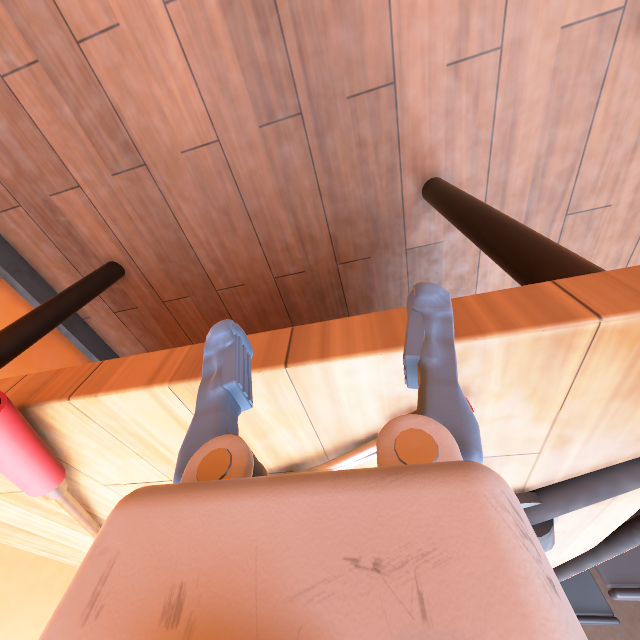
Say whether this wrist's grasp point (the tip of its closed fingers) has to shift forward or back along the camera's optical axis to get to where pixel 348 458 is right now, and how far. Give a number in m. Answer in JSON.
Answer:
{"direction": "forward", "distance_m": 0.174}

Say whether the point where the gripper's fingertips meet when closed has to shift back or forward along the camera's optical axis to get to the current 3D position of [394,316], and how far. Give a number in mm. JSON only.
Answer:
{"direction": "forward", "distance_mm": 128}

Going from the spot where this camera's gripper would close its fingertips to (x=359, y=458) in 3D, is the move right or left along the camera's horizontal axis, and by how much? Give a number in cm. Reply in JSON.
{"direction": "right", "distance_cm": 4.2}

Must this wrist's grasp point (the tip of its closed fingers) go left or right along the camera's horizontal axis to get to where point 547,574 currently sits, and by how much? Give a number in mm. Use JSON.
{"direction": "right", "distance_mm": 25}

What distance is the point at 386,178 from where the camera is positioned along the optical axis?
781mm

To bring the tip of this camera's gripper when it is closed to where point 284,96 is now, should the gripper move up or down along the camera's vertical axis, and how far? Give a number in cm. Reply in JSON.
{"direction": "up", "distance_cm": 56.9}

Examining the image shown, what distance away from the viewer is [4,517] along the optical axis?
20.79 inches

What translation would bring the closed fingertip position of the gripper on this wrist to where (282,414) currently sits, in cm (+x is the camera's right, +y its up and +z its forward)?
(-4.1, -9.8, 15.4)

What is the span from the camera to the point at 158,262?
0.976 m

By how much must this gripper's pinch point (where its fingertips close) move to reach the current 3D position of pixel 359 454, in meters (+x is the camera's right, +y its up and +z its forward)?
(0.041, -0.146, 0.168)

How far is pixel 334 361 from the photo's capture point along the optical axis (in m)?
0.228

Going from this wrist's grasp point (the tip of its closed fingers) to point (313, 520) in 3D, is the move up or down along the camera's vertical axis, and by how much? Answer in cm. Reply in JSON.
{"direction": "down", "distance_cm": 3.0}

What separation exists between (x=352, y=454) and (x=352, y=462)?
0.034 feet

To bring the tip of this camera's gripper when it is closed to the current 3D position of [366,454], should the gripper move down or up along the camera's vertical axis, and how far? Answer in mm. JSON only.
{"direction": "down", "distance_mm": 145}

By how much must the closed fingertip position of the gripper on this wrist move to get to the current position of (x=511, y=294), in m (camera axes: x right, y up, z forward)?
(0.167, 0.023, 0.111)

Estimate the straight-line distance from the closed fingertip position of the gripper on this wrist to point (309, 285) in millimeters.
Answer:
895

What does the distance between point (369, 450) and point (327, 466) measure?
0.193ft

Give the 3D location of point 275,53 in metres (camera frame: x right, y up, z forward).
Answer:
(-0.105, 0.631, 0.633)

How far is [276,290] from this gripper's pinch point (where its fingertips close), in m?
0.927
